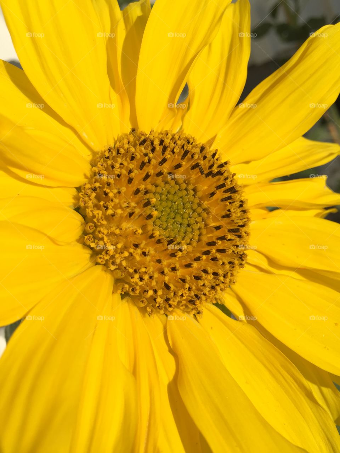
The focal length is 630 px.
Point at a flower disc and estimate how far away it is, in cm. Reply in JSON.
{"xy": [165, 220], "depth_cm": 15.5}
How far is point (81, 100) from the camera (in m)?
0.137
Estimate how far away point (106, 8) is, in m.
0.144
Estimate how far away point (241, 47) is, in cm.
15.4
